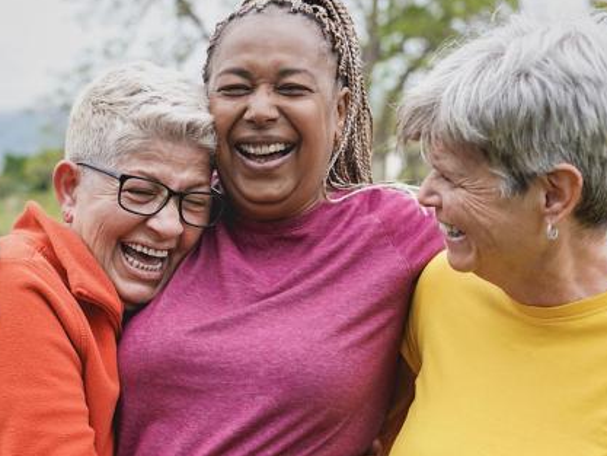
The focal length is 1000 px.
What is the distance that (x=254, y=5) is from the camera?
8.32 ft

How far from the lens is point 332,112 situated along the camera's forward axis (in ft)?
8.42

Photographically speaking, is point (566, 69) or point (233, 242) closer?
point (566, 69)

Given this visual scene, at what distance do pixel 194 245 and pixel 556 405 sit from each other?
974mm

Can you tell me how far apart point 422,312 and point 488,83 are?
67cm

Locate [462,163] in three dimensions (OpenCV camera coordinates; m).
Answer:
(0.32, -0.13, 2.06)

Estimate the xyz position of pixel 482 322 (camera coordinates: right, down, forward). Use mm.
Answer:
(404, 214, 2277)

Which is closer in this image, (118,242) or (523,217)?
(523,217)

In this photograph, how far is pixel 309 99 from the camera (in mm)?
2472

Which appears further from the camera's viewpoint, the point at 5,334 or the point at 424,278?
the point at 424,278

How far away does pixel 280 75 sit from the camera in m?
2.45

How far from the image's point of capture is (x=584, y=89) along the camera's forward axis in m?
1.93

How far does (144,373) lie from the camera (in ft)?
7.62

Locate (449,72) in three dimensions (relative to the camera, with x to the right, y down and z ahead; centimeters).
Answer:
(30, -32, 208)

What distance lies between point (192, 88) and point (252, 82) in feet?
0.48

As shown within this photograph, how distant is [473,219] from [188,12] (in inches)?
412

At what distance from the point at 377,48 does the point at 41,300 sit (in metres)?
9.76

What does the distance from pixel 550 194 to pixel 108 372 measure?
3.47 ft

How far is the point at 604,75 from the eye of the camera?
195cm

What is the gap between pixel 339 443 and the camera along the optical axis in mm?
2360

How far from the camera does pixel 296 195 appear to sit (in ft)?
8.32
